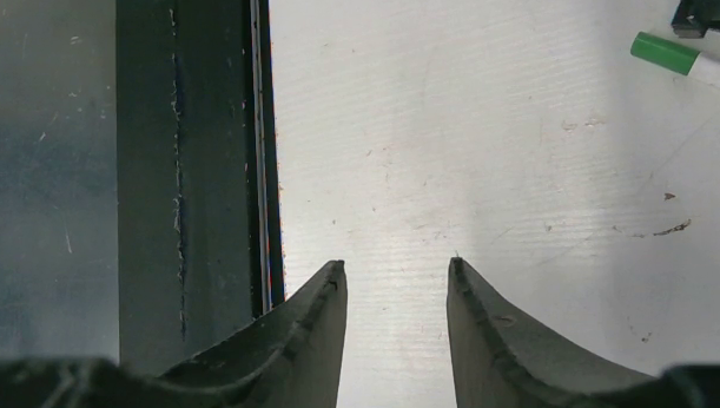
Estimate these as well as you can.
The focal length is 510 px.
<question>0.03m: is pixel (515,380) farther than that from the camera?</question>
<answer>yes</answer>
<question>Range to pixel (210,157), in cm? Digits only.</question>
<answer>38.0</answer>
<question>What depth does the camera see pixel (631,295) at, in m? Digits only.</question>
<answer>0.245</answer>
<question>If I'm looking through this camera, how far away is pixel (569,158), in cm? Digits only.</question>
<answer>26.4</answer>
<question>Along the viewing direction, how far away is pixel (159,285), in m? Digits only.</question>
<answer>0.393</answer>
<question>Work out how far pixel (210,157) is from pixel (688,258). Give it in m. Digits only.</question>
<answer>0.311</answer>
